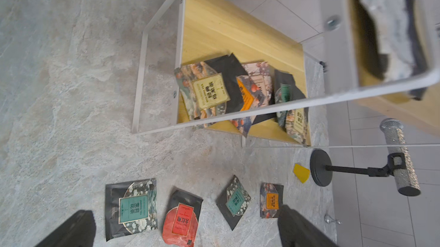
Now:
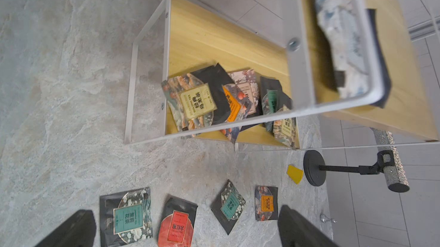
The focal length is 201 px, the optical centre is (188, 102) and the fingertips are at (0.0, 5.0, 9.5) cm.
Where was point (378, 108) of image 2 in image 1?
[413, 100]
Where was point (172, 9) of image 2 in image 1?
out of view
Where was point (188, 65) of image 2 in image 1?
[202, 54]
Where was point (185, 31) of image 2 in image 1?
[199, 18]
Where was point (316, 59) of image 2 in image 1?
[358, 40]
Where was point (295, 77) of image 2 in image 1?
[334, 58]
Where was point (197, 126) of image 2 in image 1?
[209, 116]
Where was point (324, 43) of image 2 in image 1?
[365, 24]
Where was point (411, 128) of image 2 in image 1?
out of view
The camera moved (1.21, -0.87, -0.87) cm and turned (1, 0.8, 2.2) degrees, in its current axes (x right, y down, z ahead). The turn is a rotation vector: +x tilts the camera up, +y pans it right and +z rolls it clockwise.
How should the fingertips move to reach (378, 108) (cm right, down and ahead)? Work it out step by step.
In image 1: (413, 100)
Lens distortion: small
Corrected for the turn = (413, 100) rotated by (-1, -0.8, -2.2) degrees = (407, 95)
Shift in x = 407 − 378 = 29 px
Pixels from centre = 407 − 188 = 219 px
Depth = (focal length × move right − pixels from centre × move ahead) ÷ shift = (201 × 1.21 − 219 × (-0.87)) ÷ 29 = (243.21 − (-190.53)) ÷ 29 = 433.74 ÷ 29 = 15.0 cm
Right of the camera = (x − centre x) × depth ÷ focal length = (378 − 188) × 15.0 ÷ 201 = 14.2 cm
Down from the camera = (y − centre y) × depth ÷ focal length = (108 − 102) × 15.0 ÷ 201 = 0.4 cm
From the fingertips = (right, down, depth) − fingertips = (14.2, 0.4, 15.0) − (0.0, 5.0, 9.5) = (14.2, -4.6, 5.5) cm
Between the fingers? no
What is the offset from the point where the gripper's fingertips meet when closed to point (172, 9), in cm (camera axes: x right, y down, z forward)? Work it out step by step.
In image 1: out of view, so can't triangulate
Estimated depth ≈ 27.9 cm
Right of the camera ≈ -2.1 cm
Down from the camera ≈ -12.3 cm
From the fingertips = (right, down, depth) − fingertips = (-2.1, -12.3, 27.9) − (0.0, 5.0, 9.5) = (-2.1, -17.3, 18.4) cm
Between the fingers? no
